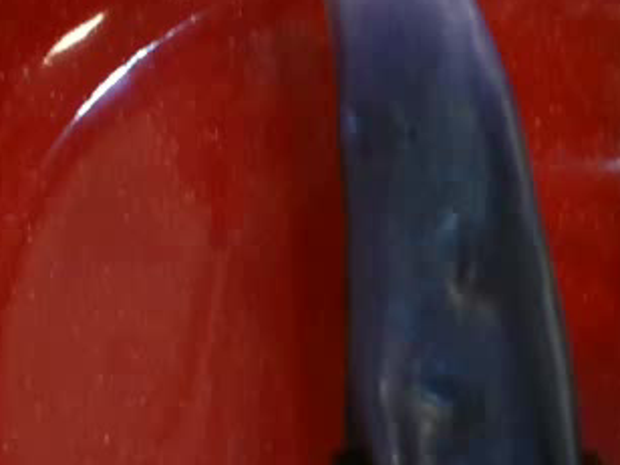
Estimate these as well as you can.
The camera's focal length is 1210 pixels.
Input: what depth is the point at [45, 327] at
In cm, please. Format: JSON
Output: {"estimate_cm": 24.0}
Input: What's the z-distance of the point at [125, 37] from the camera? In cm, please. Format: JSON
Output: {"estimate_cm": 25.5}
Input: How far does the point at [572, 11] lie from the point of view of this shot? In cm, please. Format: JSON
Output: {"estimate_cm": 25.7}
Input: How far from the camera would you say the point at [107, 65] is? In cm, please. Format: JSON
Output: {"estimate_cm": 25.4}
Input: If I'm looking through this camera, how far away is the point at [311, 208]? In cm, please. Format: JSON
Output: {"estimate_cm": 24.7}
